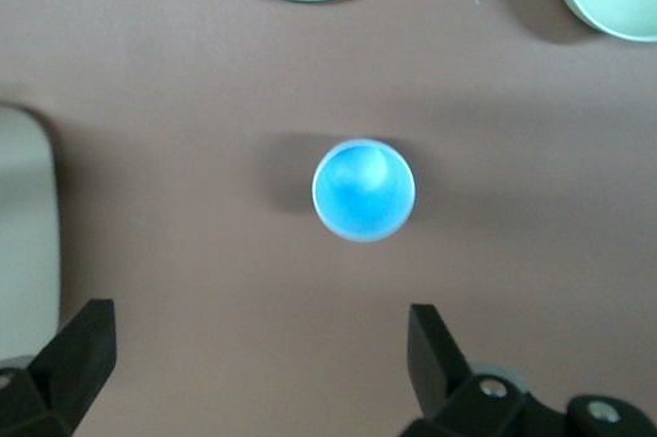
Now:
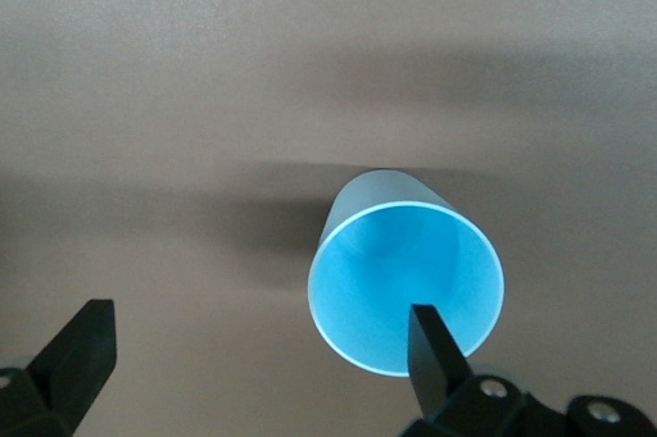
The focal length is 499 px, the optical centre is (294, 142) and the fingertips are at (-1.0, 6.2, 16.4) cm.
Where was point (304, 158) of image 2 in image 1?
[309, 131]
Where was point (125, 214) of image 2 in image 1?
[197, 165]
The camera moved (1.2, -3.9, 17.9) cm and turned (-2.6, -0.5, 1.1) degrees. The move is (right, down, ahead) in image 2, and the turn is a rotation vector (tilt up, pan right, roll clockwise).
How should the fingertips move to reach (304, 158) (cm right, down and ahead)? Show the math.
In image 1: (309, 131)
Lens distortion: small
With the camera's turn undone = (309, 131) rotated by (2.6, 0.5, -1.1) degrees = (313, 108)
Parallax in y = 108 - 158 = -50 px
Pixels from centre = 108 - 142 = -34 px
Depth = (focal length * move down - pixels from centre * move ahead) / parallax = (499 * (-3.9) - (-34) * 17.9) / (-50) = (-1946.1 - (-608.6)) / (-50) = -1337.5 / (-50) = 26.8 cm
Right of the camera = (x - centre x) * depth / focal length = (304 - 294) * 26.8 / 499 = 0.5 cm
Down from the camera = (y - centre y) * depth / focal length = (158 - 142) * 26.8 / 499 = 0.9 cm
Offset = (right, down, depth) - fingertips = (0.5, 0.9, 26.8) - (-1.0, 6.2, 16.4) = (1.5, -5.3, 10.4) cm
Is that point where the fingertips would close? no
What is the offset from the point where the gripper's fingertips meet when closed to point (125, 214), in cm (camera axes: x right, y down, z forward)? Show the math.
In image 1: (197, 165)
Lens distortion: small
With the camera's turn undone = (197, 165) rotated by (2.6, 0.5, -1.1) degrees = (202, 144)
Parallax in x = 202 - 125 = 77 px
Pixels from centre = 202 - 294 = -92 px
Depth = (focal length * move right - pixels from centre * move ahead) / parallax = (499 * 1.2 - (-92) * 17.9) / 77 = (598.8 - (-1646.8)) / 77 = 2245.6 / 77 = 29.2 cm
Right of the camera = (x - centre x) * depth / focal length = (125 - 294) * 29.2 / 499 = -9.9 cm
Down from the camera = (y - centre y) * depth / focal length = (214 - 142) * 29.2 / 499 = 4.2 cm
Offset = (right, down, depth) - fingertips = (-9.9, 4.2, 29.2) - (-1.0, 6.2, 16.4) = (-8.9, -2.0, 12.8) cm
Is that point where the fingertips would close? no
